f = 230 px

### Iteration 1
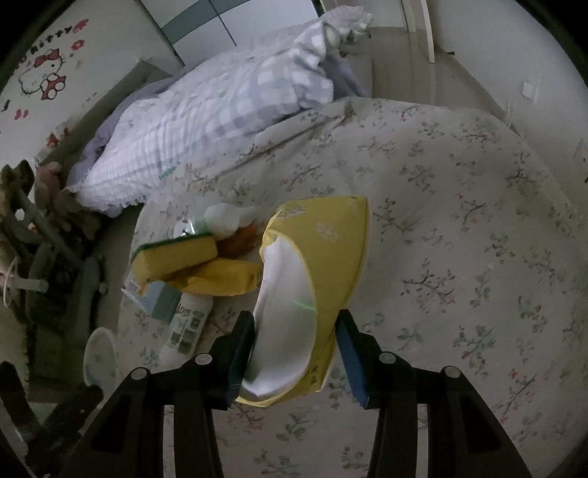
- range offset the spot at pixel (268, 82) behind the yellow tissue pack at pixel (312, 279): 0.128 meters
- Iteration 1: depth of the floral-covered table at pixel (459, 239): 0.183 meters
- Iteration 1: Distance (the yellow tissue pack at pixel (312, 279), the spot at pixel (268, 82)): 0.268 meters

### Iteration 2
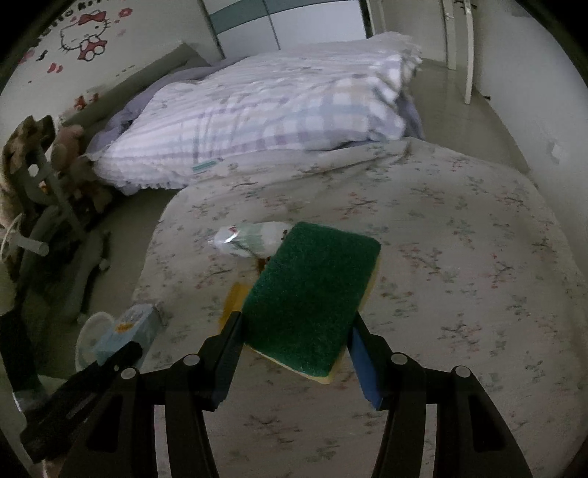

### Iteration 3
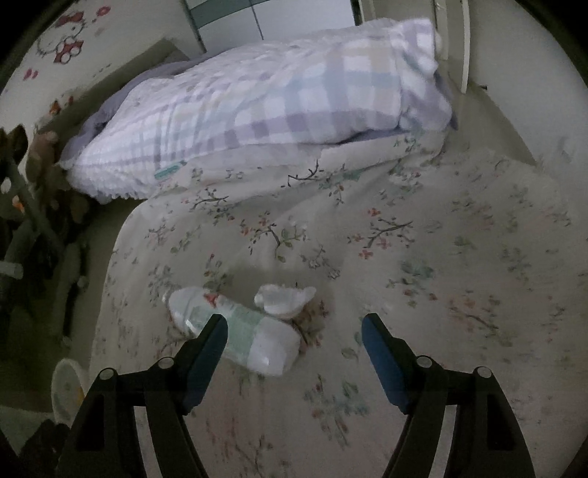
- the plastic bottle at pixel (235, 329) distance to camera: 0.138 meters
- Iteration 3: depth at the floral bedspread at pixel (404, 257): 0.166 meters
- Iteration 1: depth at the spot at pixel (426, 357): 0.152 meters

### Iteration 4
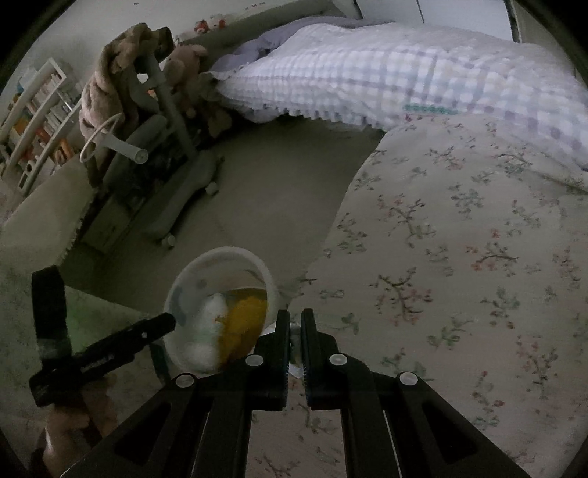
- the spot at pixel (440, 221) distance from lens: 0.191 meters
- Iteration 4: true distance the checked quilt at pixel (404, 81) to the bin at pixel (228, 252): 0.431 meters
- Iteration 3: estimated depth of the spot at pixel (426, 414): 0.047 meters

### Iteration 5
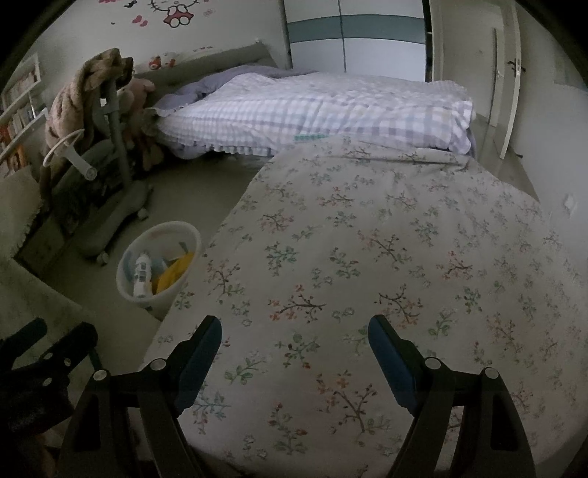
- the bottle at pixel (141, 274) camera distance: 0.337 meters
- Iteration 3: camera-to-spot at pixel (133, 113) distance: 0.400 meters
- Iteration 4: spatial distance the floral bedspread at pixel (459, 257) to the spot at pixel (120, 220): 1.729 meters
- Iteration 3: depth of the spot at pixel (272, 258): 0.186 meters
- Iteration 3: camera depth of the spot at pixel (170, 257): 0.225 meters
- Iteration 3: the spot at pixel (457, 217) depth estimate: 0.173 meters
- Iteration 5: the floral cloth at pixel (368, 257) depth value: 0.272 meters
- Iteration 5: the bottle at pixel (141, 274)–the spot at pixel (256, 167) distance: 0.870 meters
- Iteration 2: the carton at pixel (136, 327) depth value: 0.180 meters
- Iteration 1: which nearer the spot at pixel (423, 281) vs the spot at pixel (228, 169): the spot at pixel (423, 281)
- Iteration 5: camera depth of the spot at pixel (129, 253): 0.357 meters
